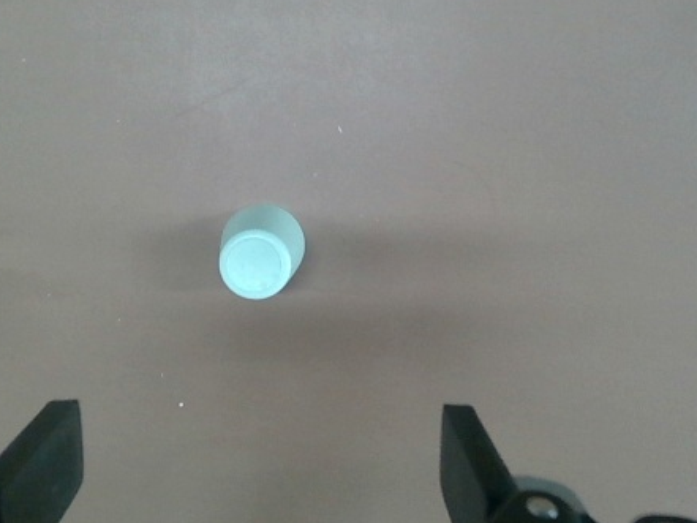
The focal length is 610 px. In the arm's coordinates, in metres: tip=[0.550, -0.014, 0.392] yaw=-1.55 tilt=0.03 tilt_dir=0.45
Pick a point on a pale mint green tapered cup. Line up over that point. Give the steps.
Pale mint green tapered cup: at (264, 237)
Going straight down, the gripper lands at: (298, 225)
Error right in the picture ≈ -0.024 m
Error up in the picture ≈ 0.001 m
Picture right, in the arm's axes = (cos(yaw), sin(yaw)) = (cos(-1.55), sin(-1.55)) = (0.021, -1.000)
Picture up, in the arm's axes = (-sin(yaw), cos(yaw)) = (1.000, 0.021)
Move = error right × picture right + error up × picture up = -0.024 × (0.021, -1.000) + 0.001 × (1.000, 0.021) = (0.000, 0.024) m
Target = tip + move = (0.550, -0.014) + (0.000, 0.024) = (0.550, 0.010) m
Distance to move = √(0.000² + 0.024²) = 0.024 m
Already lined up (within 0.02 m)? 0.024 ≥ 0.02, so no
